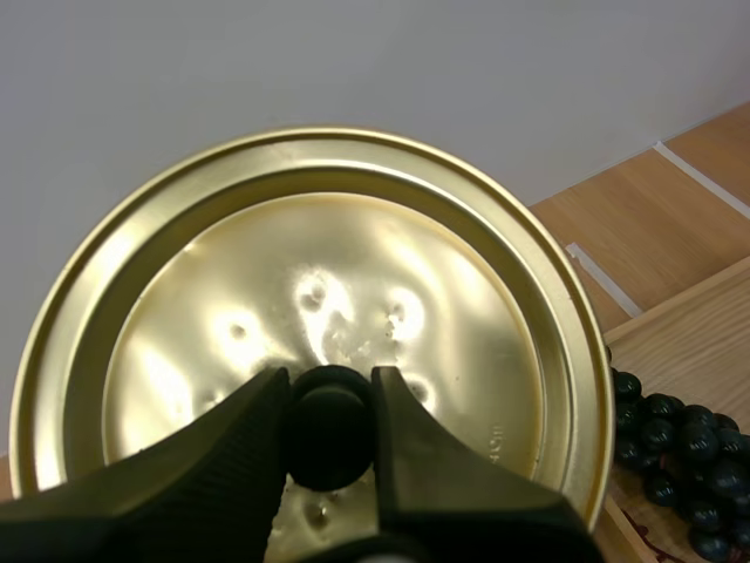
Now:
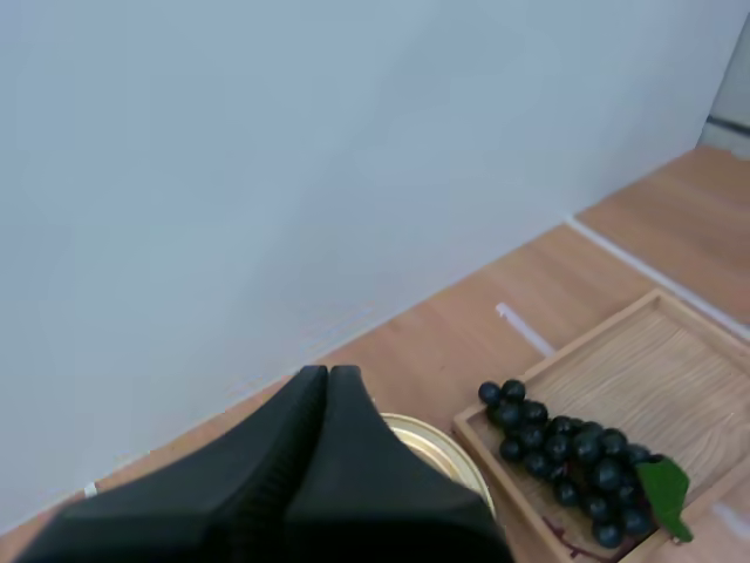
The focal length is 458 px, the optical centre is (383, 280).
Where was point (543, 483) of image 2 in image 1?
[622, 469]
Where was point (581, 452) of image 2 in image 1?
[694, 448]
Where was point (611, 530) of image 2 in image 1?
[717, 542]
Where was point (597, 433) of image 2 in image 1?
[709, 424]
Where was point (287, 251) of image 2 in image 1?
hidden
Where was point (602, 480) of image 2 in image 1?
[722, 486]
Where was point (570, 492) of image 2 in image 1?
[668, 490]
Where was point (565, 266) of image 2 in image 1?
[653, 204]
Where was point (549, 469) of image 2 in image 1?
[640, 459]
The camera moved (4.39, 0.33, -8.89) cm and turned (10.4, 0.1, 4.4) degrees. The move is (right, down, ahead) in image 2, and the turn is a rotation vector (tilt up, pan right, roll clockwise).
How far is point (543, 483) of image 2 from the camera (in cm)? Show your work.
Match in image 1: (622, 469)
Lens distortion: small
Corrected for the turn = (622, 469) rotated by (-10.4, -0.1, -4.4) degrees = (662, 553)
Disparity in x = 662 − 543 = 119 px
Pixels from centre = 662 − 383 = 279 px
Depth = (focal length × move right − pixels from centre × move ahead) ÷ disparity = (458 × 4.39 − 279 × (-8.89)) ÷ 119 = (2010.62 − (-2480.31)) ÷ 119 = 4490.93 ÷ 119 = 37.7 cm
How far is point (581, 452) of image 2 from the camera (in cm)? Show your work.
Match in image 1: (694, 448)
Lens distortion: small
Corrected for the turn = (694, 448) rotated by (-10.4, -0.1, -4.4) degrees = (735, 522)
Disparity in x = 735 − 581 = 154 px
Pixels from centre = 735 − 383 = 352 px
Depth = (focal length × move right − pixels from centre × move ahead) ÷ disparity = (458 × 4.39 − 352 × (-8.89)) ÷ 154 = (2010.62 − (-3129.28)) ÷ 154 = 5139.9 ÷ 154 = 33.4 cm
